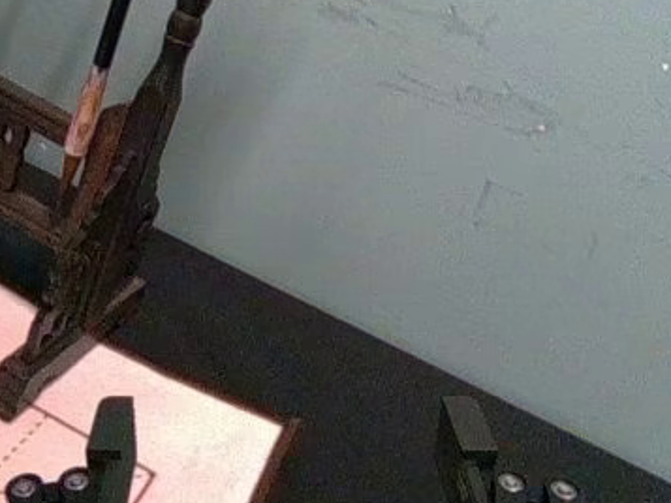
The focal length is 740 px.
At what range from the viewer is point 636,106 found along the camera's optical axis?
377 millimetres

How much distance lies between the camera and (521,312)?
43.2cm

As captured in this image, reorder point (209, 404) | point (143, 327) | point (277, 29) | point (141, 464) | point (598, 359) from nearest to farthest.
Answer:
point (141, 464) → point (209, 404) → point (143, 327) → point (277, 29) → point (598, 359)

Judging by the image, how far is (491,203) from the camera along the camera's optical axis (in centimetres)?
41.0

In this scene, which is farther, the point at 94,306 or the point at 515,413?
the point at 515,413

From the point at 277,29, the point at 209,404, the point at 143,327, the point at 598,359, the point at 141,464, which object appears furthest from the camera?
the point at 598,359

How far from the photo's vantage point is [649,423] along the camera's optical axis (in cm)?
44.5

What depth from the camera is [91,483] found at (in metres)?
0.136

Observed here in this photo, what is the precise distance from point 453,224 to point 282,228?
98 mm

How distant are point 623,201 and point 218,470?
0.800 ft

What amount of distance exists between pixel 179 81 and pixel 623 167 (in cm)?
23.7

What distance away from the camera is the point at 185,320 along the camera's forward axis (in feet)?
1.267

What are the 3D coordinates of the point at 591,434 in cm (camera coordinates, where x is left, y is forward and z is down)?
(-14.5, 45.4, 10.4)

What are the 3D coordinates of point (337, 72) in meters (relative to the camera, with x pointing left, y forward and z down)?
(-0.001, 0.395, -0.097)

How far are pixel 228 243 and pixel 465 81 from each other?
16.7 cm

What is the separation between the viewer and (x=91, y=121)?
272mm

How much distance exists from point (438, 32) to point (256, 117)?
0.360 ft

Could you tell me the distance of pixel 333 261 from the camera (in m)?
0.440

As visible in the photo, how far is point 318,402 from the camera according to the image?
37.7 cm

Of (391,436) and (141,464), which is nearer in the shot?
(141,464)

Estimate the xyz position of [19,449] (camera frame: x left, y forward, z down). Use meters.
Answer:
(0.121, 0.279, 0.076)

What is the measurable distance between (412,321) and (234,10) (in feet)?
0.676

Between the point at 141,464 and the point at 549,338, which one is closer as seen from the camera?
the point at 141,464
